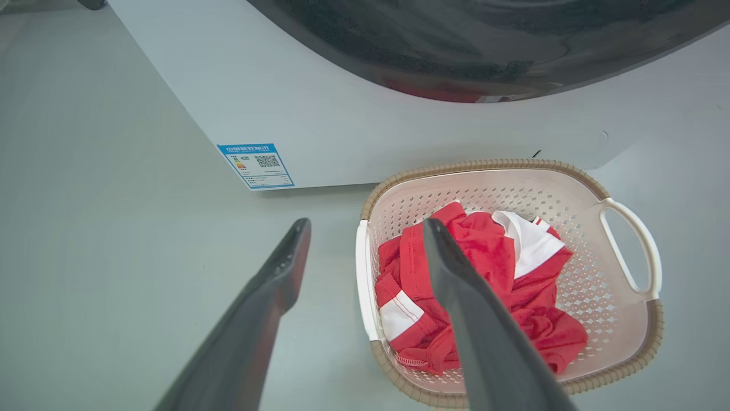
the blue label seen at (256, 166) depth value ... 387 mm.
depth to the spot at (389, 57) ... 220 mm.
the spot at (442, 48) range from camera ... 217 mm.
the spot at (473, 108) camera range ... 316 mm.
nearest to cam (the spot at (535, 156)|the spot at (464, 97)) ... The spot at (464, 97).
